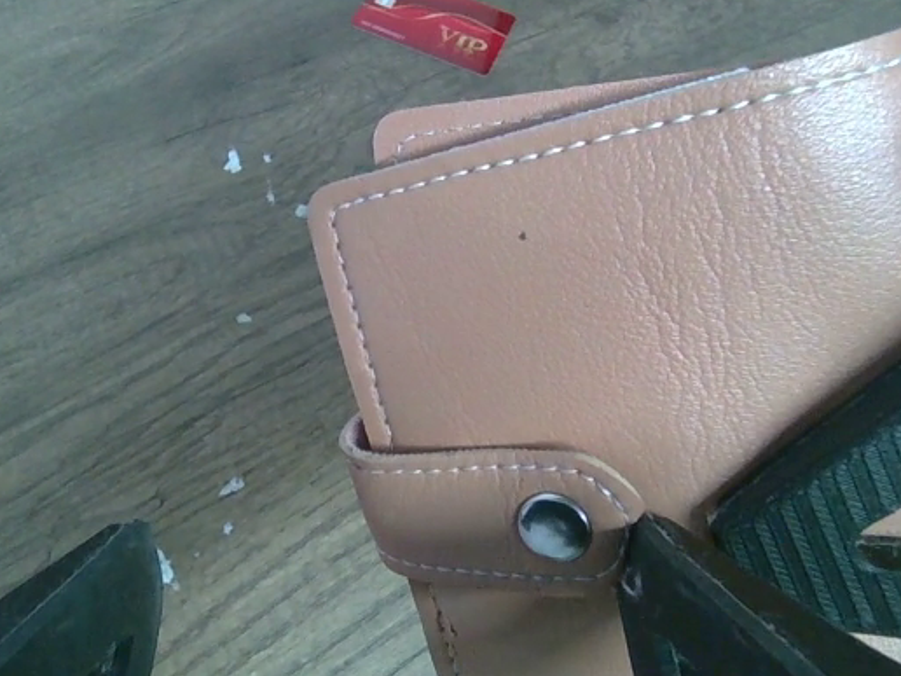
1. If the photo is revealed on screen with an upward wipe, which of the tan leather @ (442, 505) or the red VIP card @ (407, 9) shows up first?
the tan leather
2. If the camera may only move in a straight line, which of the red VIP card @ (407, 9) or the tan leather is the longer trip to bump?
the red VIP card
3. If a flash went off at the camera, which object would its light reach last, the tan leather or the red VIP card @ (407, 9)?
the red VIP card
